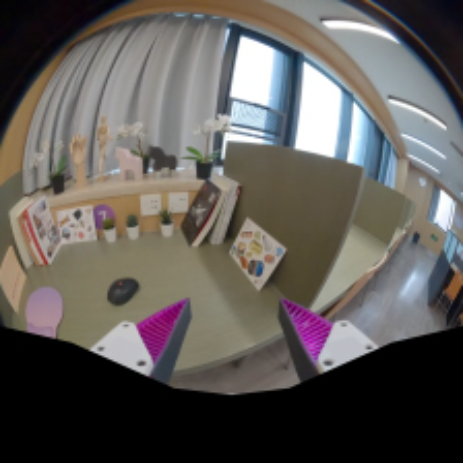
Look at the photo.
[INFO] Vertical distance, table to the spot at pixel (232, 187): 23 cm
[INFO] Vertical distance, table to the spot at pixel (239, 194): 20 cm
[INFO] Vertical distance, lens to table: 39 cm
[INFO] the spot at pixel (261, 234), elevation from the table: 13 cm
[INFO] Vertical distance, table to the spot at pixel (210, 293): 0 cm
